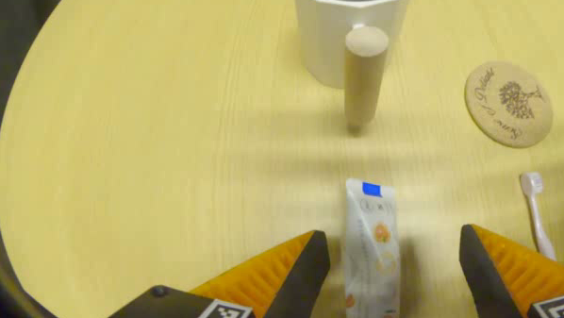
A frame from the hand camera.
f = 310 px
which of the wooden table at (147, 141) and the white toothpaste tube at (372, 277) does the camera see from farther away the wooden table
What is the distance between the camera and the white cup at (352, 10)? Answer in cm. 13.9 centimetres
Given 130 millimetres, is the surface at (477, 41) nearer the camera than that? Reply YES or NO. NO
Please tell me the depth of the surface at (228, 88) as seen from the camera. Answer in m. 0.240 metres
